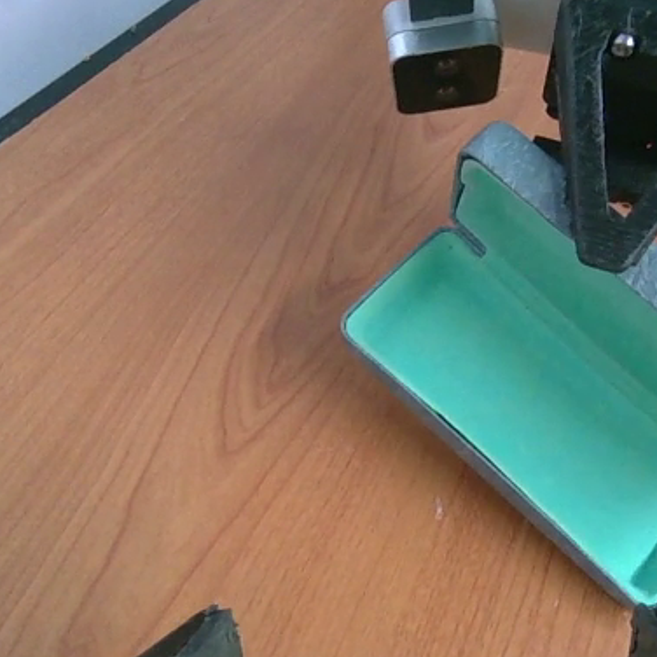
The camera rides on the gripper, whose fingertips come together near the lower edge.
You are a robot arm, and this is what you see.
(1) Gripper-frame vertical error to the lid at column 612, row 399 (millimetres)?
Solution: 45 millimetres down
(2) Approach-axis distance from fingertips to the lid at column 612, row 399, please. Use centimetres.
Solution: 18.5 centimetres
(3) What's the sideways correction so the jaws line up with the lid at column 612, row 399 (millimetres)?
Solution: 73 millimetres to the right
